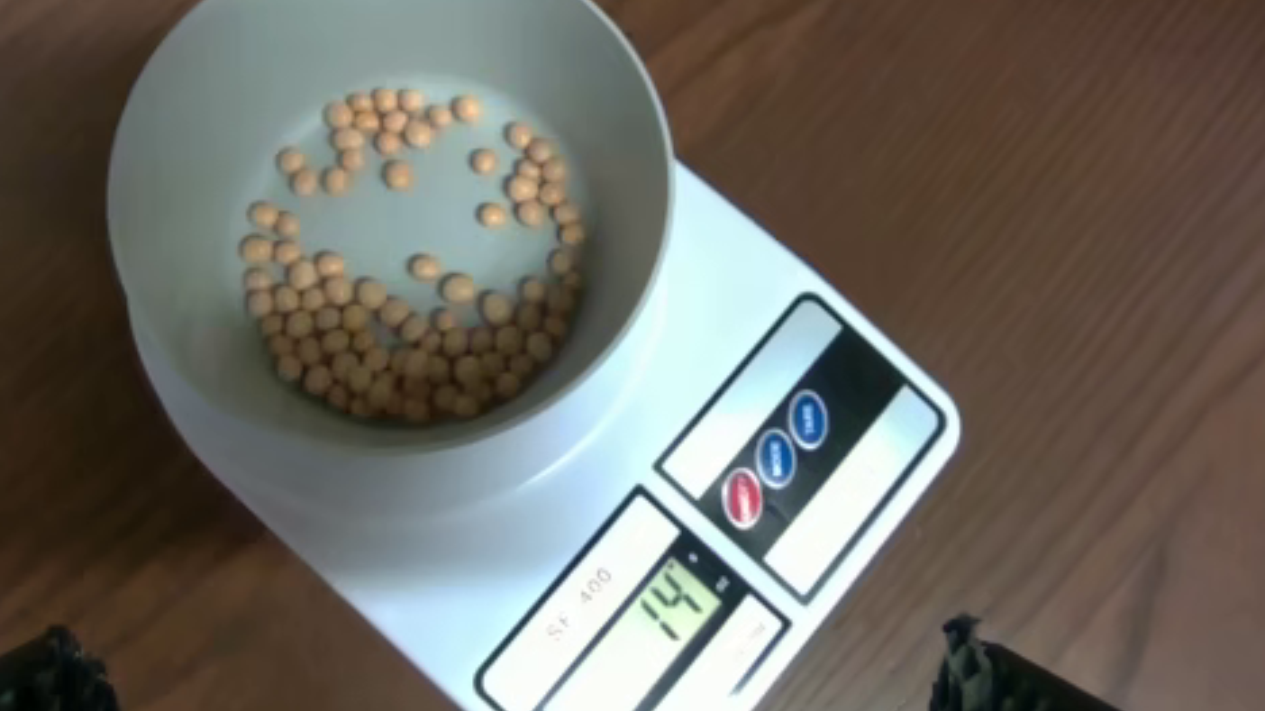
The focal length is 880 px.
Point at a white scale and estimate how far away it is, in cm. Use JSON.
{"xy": [604, 598], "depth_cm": 22.9}
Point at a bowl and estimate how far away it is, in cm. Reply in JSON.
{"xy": [387, 6], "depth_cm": 21.5}
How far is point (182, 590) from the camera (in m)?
0.248
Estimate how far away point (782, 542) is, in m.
0.237
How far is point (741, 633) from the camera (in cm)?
23.2
